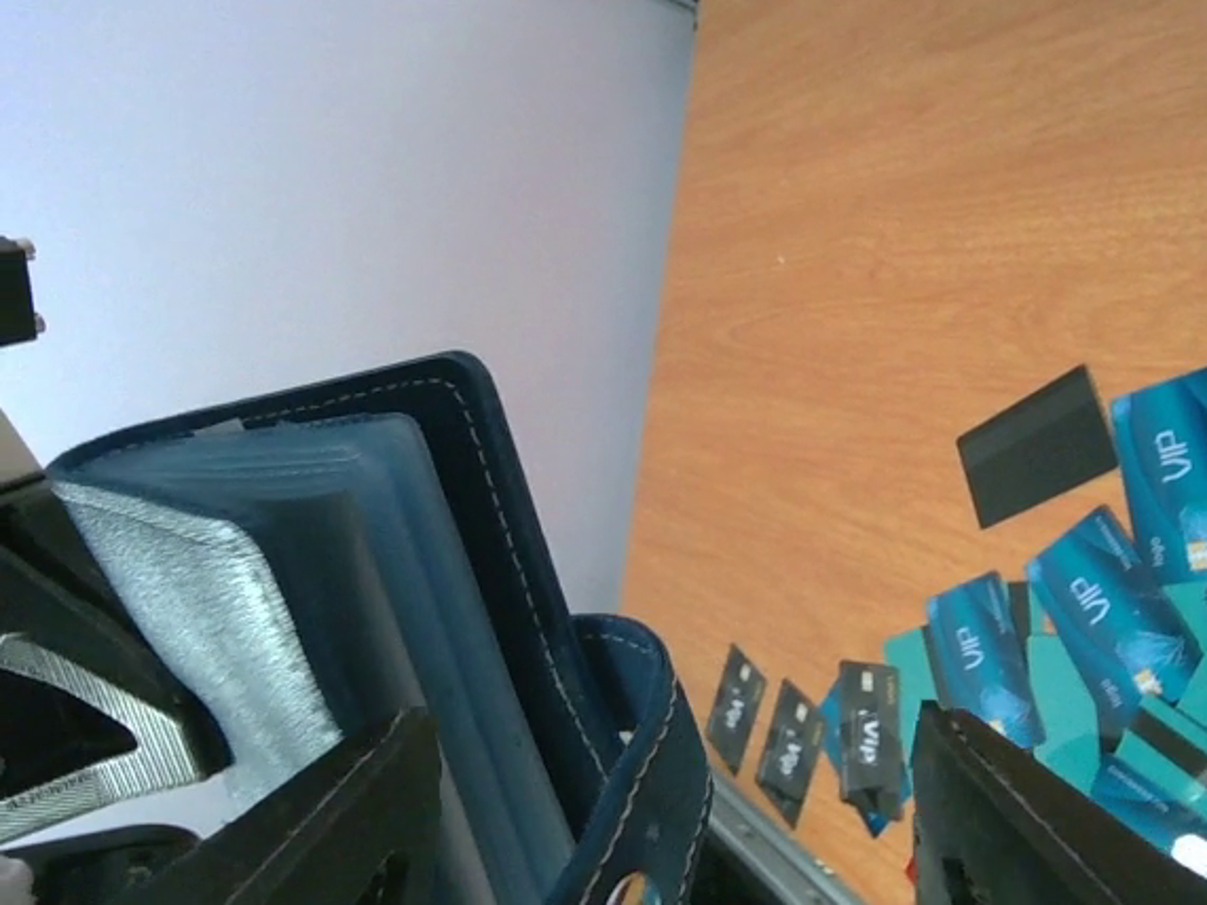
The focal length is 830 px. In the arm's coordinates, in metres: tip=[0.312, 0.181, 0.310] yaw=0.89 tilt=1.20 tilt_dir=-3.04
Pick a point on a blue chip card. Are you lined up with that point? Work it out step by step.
Blue chip card: pixel (1191, 481)
Where the gripper would land if lowered straight down: (675, 749)
Error right in the picture: about -0.101 m (measured in the arm's xy plane; from this camera angle, the point appears right of the landing spot)
Error up in the picture: about 0.090 m
Picture right, in the arm's axes = (cos(yaw), sin(yaw)) = (cos(0.89), sin(0.89)) = (0.629, 0.777)
Picture up, in the arm's axes = (-sin(yaw), cos(yaw)) = (-0.777, 0.629)
Move = error right * picture right + error up * picture up = -0.101 * (0.629, 0.777) + 0.090 * (-0.777, 0.629) = (-0.133, -0.022) m
Target = tip + move = (0.312, 0.181) + (-0.133, -0.022) = (0.179, 0.159) m
Length of the move = sqrt((-0.133)^2 + (-0.022)^2) = 0.135 m
Lined up (within 0.02 m)? 0.135 >= 0.02, so no
